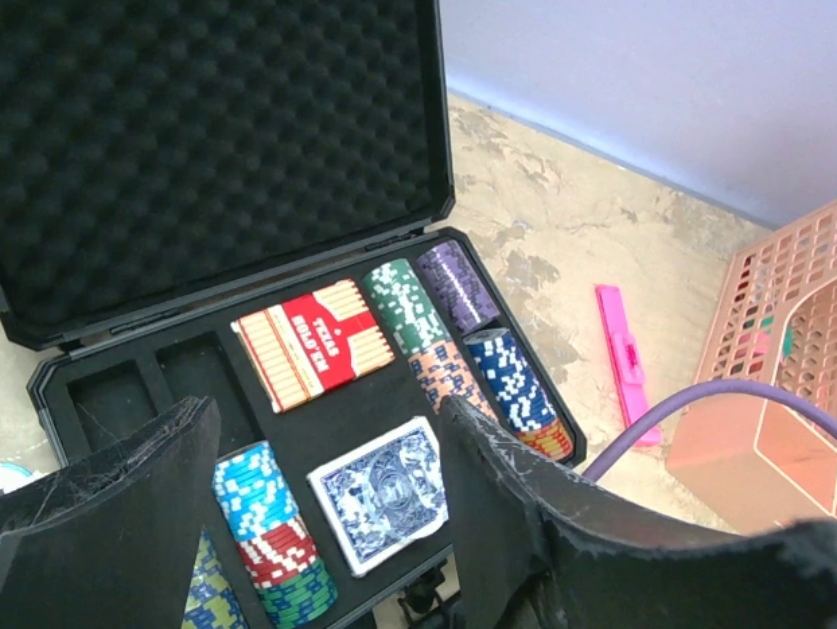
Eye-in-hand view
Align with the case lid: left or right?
Left.
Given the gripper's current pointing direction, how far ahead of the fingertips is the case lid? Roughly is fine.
25 cm.
